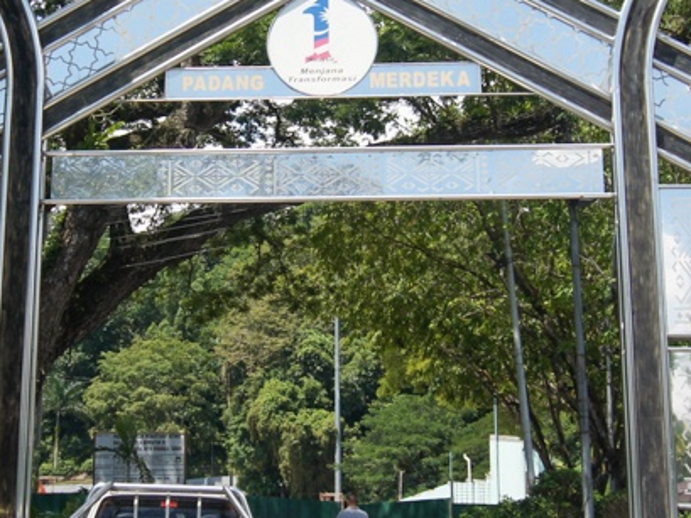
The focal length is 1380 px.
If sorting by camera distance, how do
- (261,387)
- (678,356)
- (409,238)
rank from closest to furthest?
(678,356) → (409,238) → (261,387)

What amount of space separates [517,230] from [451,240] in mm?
1265

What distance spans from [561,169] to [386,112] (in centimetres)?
767

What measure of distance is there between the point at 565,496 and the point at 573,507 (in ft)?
0.79

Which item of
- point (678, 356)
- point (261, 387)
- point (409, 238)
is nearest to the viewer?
point (678, 356)

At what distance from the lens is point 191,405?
6066 centimetres

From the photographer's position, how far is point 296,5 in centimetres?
1473

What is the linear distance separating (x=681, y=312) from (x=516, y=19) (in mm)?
3572

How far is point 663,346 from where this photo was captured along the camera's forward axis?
44.6 feet

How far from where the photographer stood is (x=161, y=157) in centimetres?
1464

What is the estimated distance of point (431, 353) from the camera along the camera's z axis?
83.1 feet

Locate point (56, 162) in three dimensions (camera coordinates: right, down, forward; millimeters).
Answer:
(-3107, -1041, 14837)

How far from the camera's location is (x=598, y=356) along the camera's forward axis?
24.5 meters

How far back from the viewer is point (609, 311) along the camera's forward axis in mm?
24209

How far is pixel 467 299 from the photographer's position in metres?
23.7

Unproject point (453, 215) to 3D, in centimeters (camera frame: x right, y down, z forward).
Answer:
(190, -78, 2421)

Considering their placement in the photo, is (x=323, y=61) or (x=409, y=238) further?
(x=409, y=238)

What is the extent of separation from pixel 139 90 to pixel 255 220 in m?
6.33

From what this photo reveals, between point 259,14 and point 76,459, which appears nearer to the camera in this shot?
point 259,14

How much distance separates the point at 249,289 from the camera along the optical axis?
24.1m

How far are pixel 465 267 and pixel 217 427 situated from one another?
40.8 metres

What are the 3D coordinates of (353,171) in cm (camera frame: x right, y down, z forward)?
(9, -93, 1449)
